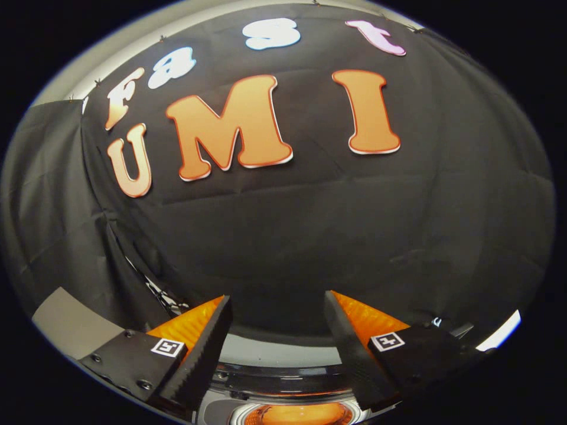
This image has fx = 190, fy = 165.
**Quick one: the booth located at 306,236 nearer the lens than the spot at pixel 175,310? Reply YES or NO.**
YES

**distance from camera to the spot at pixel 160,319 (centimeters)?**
89.5

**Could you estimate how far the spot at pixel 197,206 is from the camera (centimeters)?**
61.9

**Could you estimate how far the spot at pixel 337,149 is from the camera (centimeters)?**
50.2

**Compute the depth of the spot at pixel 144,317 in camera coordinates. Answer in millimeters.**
812

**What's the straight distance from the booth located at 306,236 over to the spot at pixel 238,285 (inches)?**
16.1

